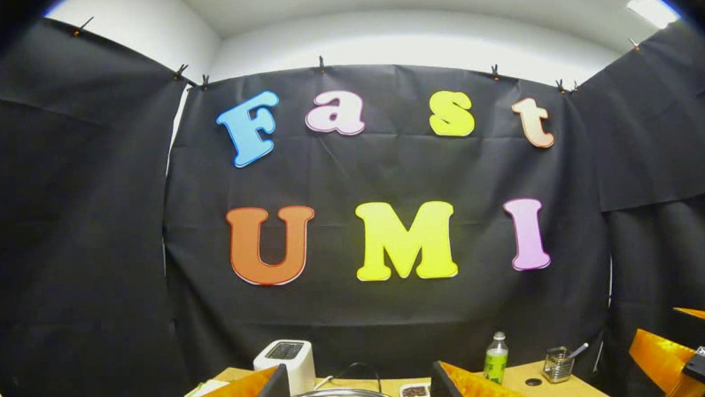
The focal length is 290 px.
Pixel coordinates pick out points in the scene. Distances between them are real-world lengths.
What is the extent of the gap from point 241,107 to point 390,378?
1.274 meters

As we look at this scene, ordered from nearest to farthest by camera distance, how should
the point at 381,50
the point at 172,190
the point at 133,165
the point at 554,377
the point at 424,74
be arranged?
the point at 554,377
the point at 133,165
the point at 172,190
the point at 424,74
the point at 381,50

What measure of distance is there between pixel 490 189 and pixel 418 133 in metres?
0.349

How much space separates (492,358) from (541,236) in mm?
540

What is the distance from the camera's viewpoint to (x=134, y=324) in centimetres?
63.4

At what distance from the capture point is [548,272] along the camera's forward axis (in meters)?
0.789

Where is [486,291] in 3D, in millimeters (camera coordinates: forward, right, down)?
(807, 444, 336)

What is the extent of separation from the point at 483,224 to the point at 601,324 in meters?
0.663

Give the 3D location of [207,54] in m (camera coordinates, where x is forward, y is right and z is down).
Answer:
(1.749, -1.131, -1.348)

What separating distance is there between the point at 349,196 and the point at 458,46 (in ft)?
4.069

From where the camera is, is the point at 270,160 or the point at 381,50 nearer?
the point at 270,160

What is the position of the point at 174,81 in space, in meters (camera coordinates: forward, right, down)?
(1.003, -0.800, -0.645)

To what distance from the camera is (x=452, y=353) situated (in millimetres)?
754

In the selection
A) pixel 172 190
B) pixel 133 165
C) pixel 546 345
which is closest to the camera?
pixel 546 345

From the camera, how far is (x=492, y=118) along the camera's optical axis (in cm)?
103.3

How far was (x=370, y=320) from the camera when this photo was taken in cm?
81.6

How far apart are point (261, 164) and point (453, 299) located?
0.845m

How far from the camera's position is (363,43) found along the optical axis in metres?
1.416

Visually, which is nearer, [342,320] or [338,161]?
[342,320]

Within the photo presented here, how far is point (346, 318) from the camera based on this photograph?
32.45 inches

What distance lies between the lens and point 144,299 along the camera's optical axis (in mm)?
714

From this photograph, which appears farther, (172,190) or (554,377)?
(172,190)

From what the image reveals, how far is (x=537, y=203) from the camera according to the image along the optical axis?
86.7 centimetres
